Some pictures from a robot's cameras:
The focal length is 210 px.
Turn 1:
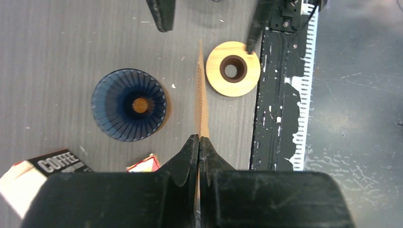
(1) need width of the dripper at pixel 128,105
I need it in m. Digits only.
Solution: 0.096
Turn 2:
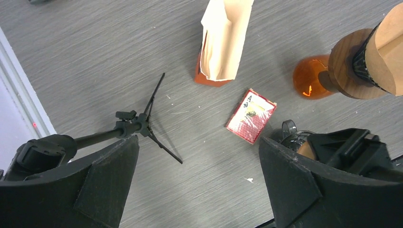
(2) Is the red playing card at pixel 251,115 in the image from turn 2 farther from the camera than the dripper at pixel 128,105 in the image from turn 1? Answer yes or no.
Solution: yes
